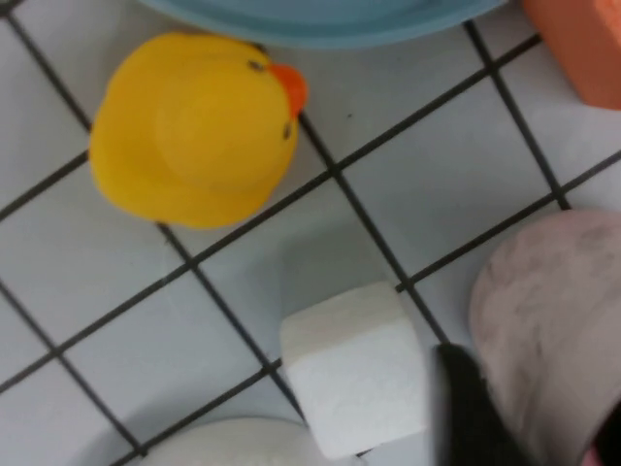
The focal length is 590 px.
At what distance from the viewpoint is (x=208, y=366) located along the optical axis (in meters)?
0.181

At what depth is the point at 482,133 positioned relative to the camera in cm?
16.6

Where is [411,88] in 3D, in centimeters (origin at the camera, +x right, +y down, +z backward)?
(2.7, -4.1, -16.2)

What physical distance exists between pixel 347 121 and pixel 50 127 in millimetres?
82

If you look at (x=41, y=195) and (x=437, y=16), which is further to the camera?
(x=41, y=195)

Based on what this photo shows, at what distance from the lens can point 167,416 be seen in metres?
0.185

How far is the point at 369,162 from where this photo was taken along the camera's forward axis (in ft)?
0.549

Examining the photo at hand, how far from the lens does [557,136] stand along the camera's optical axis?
16.9 centimetres

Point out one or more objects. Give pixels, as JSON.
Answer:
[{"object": "yellow duck", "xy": [194, 126]}, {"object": "cup", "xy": [553, 329]}]

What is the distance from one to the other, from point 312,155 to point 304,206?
1.5 cm

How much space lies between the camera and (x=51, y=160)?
0.546 feet

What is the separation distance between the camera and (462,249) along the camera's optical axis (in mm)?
176

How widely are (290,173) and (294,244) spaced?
0.021m

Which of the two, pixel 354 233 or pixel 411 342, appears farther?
pixel 354 233

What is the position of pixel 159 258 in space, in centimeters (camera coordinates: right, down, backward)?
(-4.5, 0.6, -17.3)

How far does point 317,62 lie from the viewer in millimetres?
159
